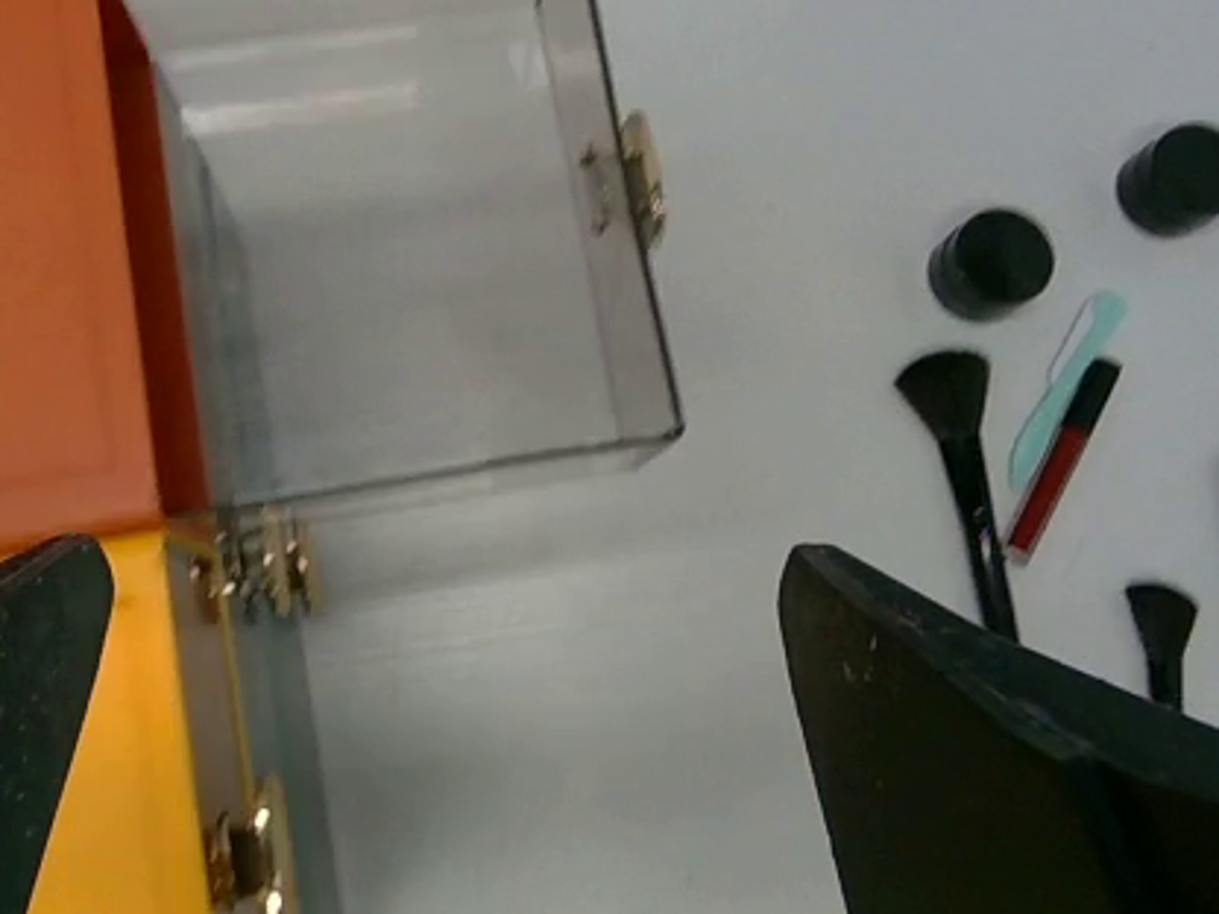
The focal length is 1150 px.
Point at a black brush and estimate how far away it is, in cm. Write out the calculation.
Location: (1158, 604)
Endpoints: (1157, 584), (1183, 692)
Size in pixels = √((1183 - 1157)² + (692 - 584)²) = 111 px
Physical size ≈ 4.8 cm
Depth = focal length × physical size / size in pixels = 1150 × 4.8 / 111 = 49.7 cm
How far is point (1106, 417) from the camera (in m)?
0.521
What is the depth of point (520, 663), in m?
0.495
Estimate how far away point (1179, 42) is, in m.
0.558
